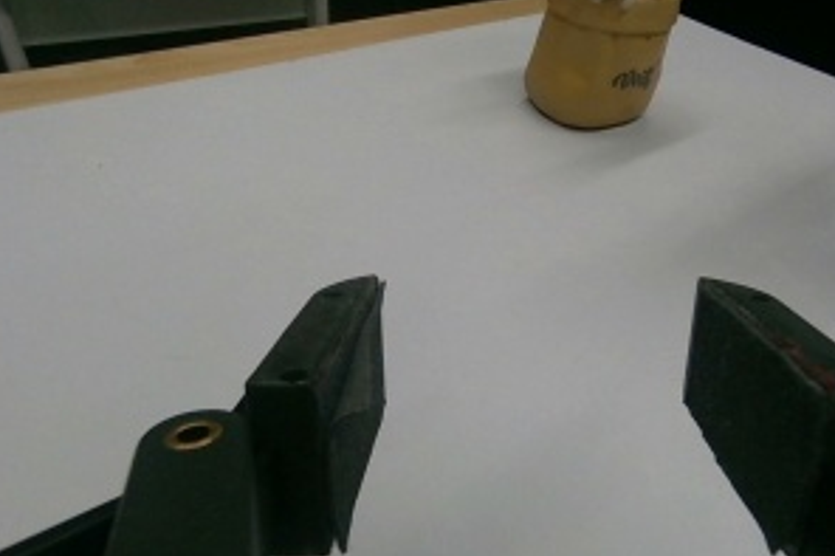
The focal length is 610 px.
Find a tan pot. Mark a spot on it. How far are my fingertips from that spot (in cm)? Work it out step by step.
Where the fingertips would meet: at (532, 331), depth ~ 11.2 cm
Tan pot: at (593, 66), depth ~ 35.1 cm
Ahead = object depth - fingertip depth = 35.1 - 11.2 = 23.9 cm
Right of the fingertips ~ 5.8 cm
Down from the fingertips ~ -13.8 cm
Distance = sqrt(ahead**2 + right**2 + down**2) = sqrt(23.9**2 + 5.8**2 + (-13.8)**2) = 28.2 cm
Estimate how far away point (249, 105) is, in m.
0.355
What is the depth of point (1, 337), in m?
0.208
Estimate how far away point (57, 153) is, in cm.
29.4
